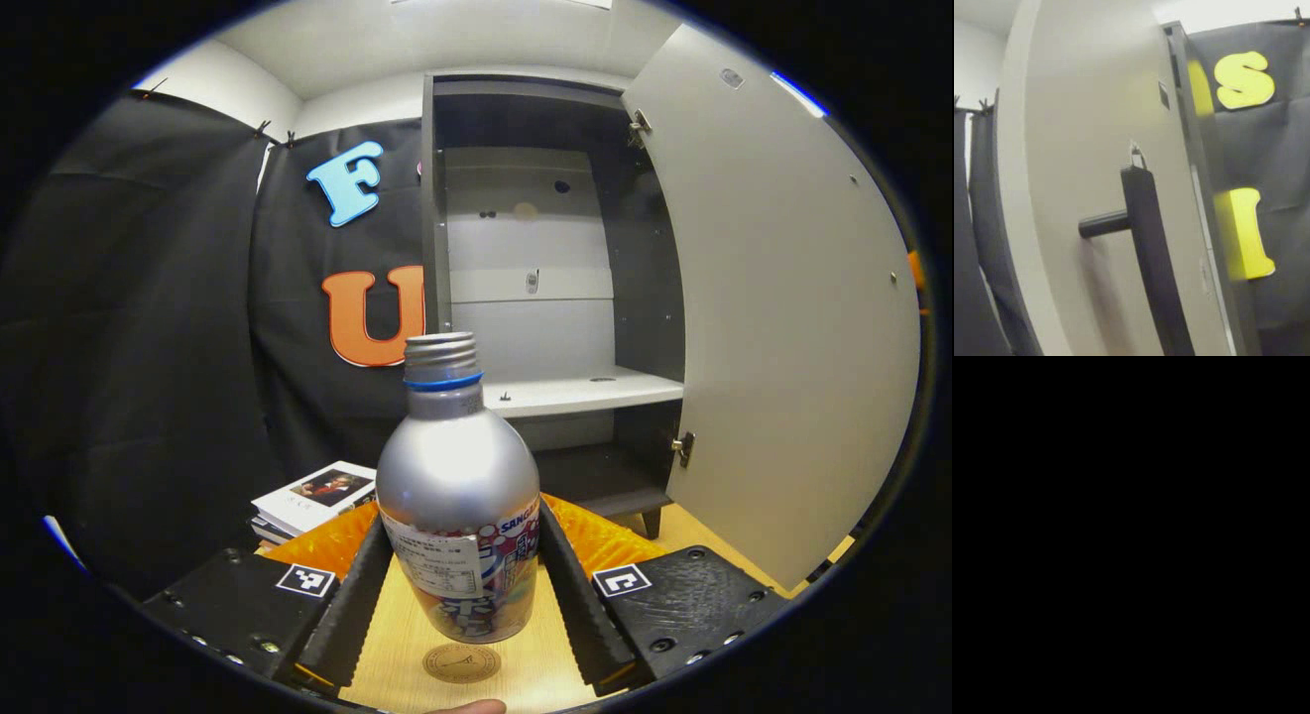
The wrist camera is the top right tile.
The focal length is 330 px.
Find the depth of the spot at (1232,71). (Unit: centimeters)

~70.4 centimeters.

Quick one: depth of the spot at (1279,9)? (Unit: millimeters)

~688 millimeters.

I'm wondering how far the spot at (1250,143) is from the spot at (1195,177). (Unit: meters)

~0.405 meters.

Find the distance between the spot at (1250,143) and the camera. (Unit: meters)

~0.647 meters.

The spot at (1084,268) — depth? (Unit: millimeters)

~122 millimeters.

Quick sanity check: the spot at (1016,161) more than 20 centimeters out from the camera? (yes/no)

No.

